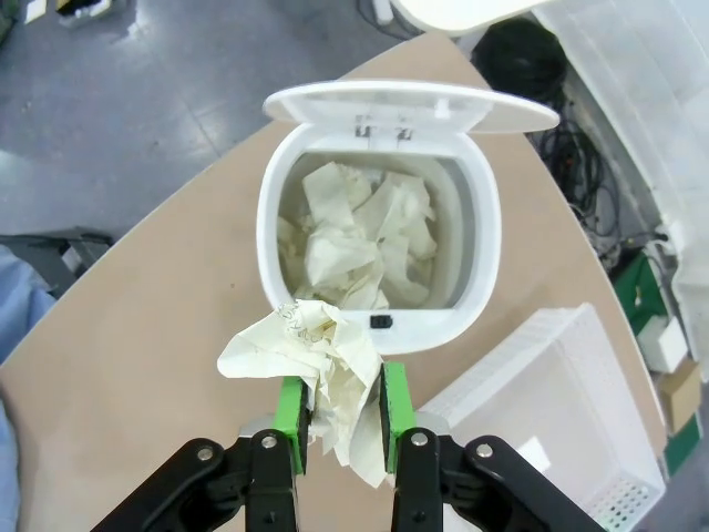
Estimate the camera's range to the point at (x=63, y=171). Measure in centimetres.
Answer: Close to 111.2 centimetres.
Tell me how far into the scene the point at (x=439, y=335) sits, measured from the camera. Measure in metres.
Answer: The camera is 0.213 metres from the point at (x=439, y=335).
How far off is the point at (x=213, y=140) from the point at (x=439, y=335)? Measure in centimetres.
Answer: Roughly 117.7 centimetres.
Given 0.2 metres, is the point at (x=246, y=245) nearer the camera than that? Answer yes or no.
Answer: No
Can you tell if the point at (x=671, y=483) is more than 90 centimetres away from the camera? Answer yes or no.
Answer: Yes
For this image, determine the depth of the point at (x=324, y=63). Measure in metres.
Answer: Estimated at 1.212 metres.
